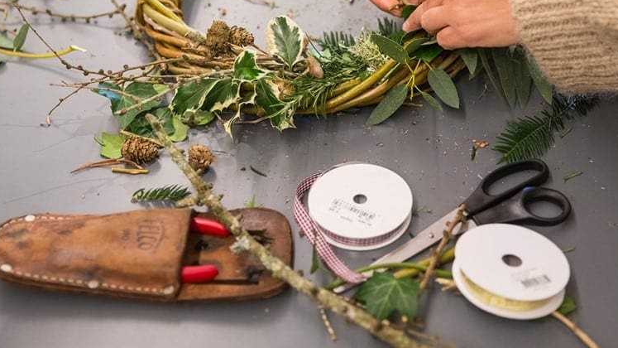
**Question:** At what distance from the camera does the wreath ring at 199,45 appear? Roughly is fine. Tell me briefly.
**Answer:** Measured from the camera, the wreath ring at 199,45 is 81 cm away.

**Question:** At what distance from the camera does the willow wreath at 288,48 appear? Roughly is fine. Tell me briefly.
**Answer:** Measured from the camera, the willow wreath at 288,48 is 80 cm away.

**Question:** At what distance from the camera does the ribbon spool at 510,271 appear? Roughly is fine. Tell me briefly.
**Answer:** Measured from the camera, the ribbon spool at 510,271 is 66 cm away.

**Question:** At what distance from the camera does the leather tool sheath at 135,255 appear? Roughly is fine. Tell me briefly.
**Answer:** Measured from the camera, the leather tool sheath at 135,255 is 67 cm away.

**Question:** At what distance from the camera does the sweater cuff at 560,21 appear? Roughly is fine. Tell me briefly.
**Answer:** Measured from the camera, the sweater cuff at 560,21 is 71 cm away.

